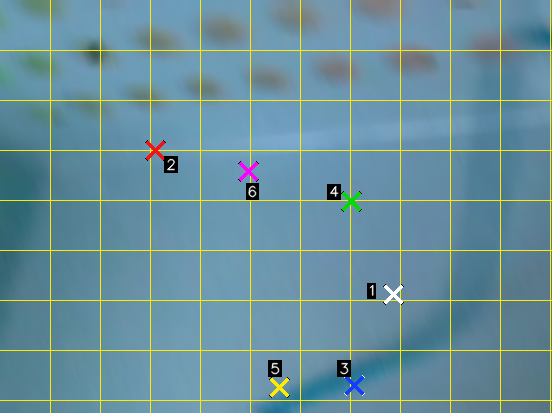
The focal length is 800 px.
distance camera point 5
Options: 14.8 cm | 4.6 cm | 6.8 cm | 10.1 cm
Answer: 14.8 cm
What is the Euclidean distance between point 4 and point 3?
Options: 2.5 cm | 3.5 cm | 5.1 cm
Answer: 3.5 cm
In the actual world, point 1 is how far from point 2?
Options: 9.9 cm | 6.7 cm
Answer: 6.7 cm
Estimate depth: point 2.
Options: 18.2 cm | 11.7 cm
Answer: 18.2 cm
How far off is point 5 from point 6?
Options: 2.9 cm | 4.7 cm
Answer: 4.7 cm
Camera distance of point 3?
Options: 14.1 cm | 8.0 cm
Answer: 14.1 cm
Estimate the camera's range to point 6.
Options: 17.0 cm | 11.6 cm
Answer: 17.0 cm
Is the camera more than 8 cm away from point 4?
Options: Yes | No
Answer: Yes
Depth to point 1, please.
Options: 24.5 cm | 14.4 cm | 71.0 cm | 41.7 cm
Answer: 14.4 cm
